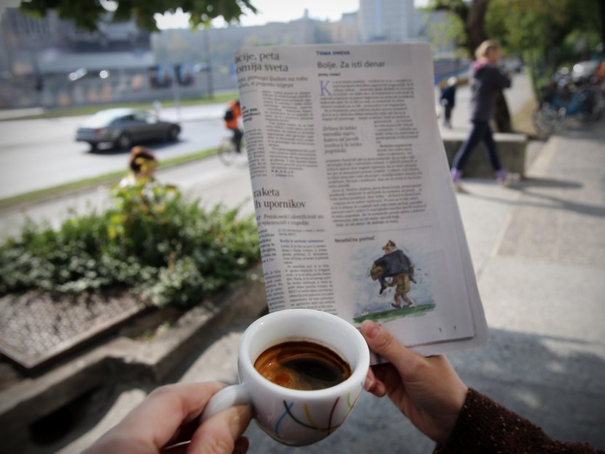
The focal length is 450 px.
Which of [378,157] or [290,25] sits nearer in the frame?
[378,157]

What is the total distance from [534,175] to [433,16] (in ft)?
19.6

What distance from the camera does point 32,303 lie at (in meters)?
3.19

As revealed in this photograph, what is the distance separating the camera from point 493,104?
5366mm

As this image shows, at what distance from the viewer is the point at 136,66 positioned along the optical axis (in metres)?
44.7

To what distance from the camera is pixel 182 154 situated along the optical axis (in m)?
12.9

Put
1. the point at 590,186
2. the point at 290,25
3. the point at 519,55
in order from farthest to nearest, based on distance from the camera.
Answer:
the point at 519,55, the point at 590,186, the point at 290,25

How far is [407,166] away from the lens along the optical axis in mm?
1062

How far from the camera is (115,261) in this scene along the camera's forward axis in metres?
3.43

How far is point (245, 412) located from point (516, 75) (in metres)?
42.0

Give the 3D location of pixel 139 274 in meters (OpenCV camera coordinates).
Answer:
(-1.20, 0.35, 3.35)

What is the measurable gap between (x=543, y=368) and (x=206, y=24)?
9.93 ft

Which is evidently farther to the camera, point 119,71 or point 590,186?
point 119,71

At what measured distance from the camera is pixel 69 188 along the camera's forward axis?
8.80 metres

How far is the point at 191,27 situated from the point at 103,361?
7.73ft

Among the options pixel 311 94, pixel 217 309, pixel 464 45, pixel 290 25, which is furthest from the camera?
pixel 464 45

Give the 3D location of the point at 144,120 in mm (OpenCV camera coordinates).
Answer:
(-5103, -3434, 14699)

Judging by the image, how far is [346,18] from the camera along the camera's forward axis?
7.00 feet

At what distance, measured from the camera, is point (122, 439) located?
592mm

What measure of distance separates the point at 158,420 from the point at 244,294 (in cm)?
252

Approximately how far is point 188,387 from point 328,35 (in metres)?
1.78

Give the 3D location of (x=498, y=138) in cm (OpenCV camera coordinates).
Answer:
(275, -124, 622)
